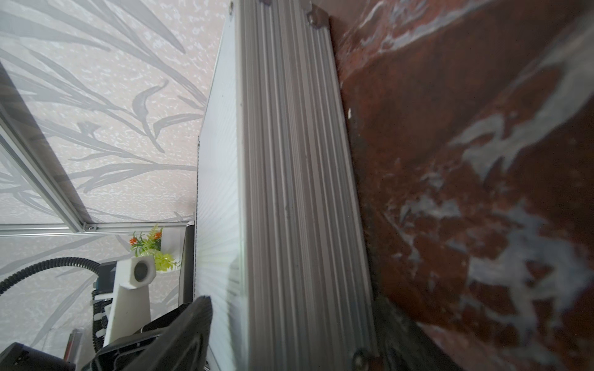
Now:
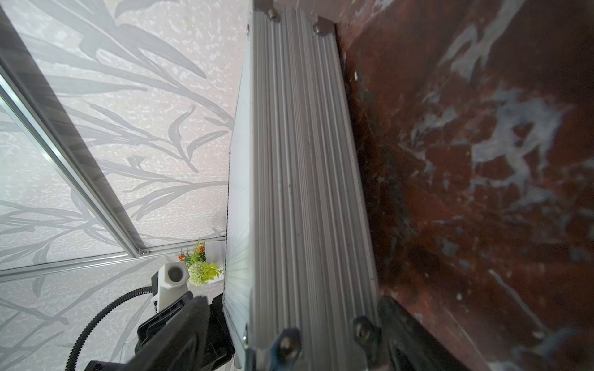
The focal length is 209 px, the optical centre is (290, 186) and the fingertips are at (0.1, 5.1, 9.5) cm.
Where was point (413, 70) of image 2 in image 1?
[417, 136]
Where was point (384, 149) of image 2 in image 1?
[367, 211]
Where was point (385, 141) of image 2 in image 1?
[369, 202]
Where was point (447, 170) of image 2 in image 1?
[435, 271]
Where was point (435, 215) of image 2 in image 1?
[413, 313]
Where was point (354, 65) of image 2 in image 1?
[349, 100]
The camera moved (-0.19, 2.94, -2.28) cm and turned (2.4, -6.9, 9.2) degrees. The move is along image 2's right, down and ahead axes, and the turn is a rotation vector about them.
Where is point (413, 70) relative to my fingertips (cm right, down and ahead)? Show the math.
Same point in image 1: (417, 136)
Lens distortion: small, but non-square pixels can throw off triangulation
Depth by eye ≈ 10.4 cm
Right of the camera ≈ 6.1 cm
Down from the camera ≈ -5.4 cm
Offset = (right, down, depth) - fingertips = (6.1, -5.4, 10.4) - (0.1, 5.1, 9.5) = (6.0, -10.5, 0.9) cm
Is that point where the fingertips would close? no
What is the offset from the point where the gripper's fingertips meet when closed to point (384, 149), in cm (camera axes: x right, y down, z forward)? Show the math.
Same point in image 1: (367, 211)
Lens distortion: small
With the camera's turn undone = (367, 211) rotated by (-2.4, 6.9, -9.2) degrees = (401, 206)
Parallax in y = 206 - 149 = 57 px
Pixels from centre = 206 - 186 = 20 px
Depth = (focal length · move down - pixels from centre · move ahead) / parallax = (209 · 2.94 - 20 · (-2.28)) / 57 = (614.46 - (-45.6)) / 57 = 660.06 / 57 = 11.6 cm
Right of the camera ≈ 5.2 cm
Down from the camera ≈ -1.9 cm
Offset = (right, down, depth) - fingertips = (5.2, -1.9, 11.6) - (0.1, 5.1, 9.5) = (5.1, -7.0, 2.1) cm
Is that point where the fingertips would close? no
